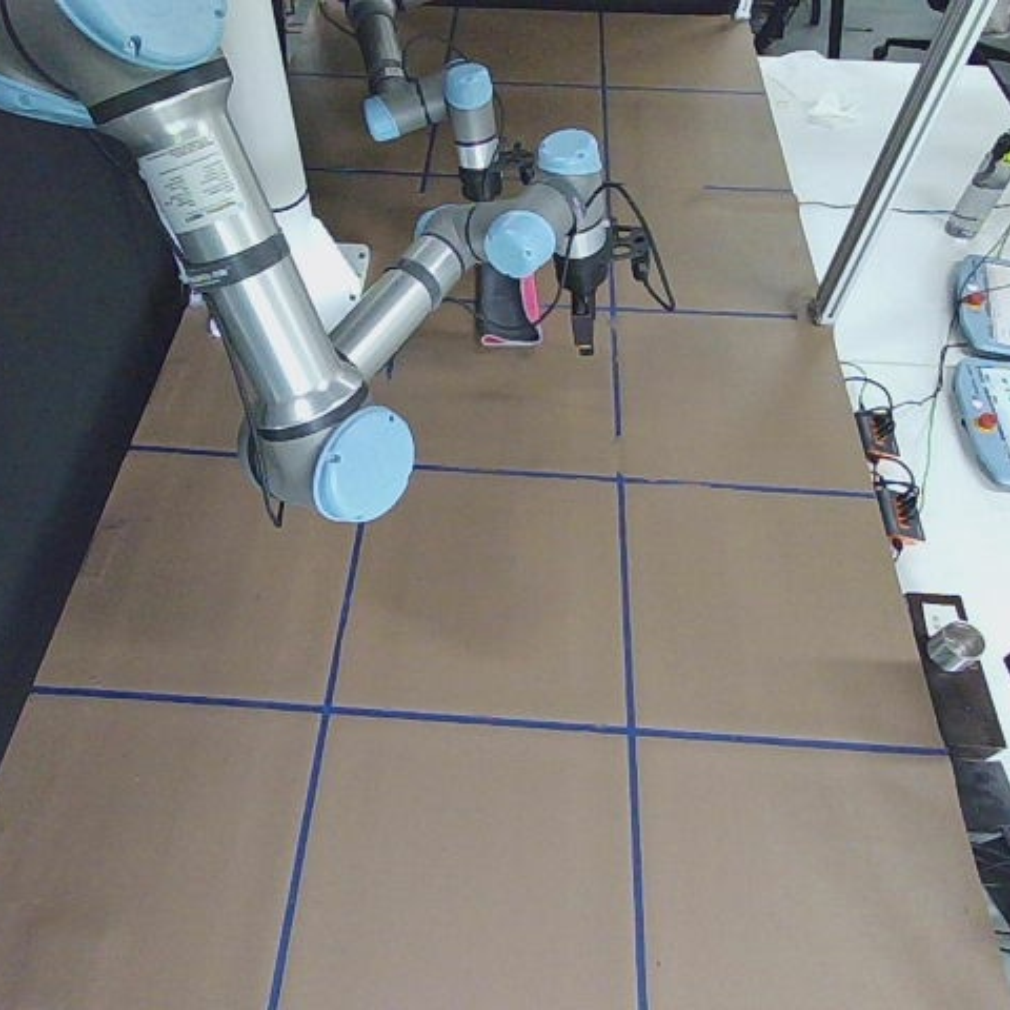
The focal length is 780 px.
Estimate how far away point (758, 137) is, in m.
1.80
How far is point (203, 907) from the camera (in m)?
0.89
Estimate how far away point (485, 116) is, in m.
1.30
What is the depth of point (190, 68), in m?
0.57
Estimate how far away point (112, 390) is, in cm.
139.1
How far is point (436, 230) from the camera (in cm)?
100.5
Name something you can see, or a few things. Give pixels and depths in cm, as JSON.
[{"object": "black office chair", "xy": [983, 49], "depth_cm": 101.3}, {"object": "grey water bottle", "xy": [998, 167], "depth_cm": 165.4}, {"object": "aluminium frame post", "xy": [897, 186], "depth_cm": 118.6}, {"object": "black mat strip", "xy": [971, 722], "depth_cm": 105.2}, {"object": "small metal cup", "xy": [950, 647], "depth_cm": 108.3}]
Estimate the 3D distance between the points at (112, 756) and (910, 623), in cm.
109.2
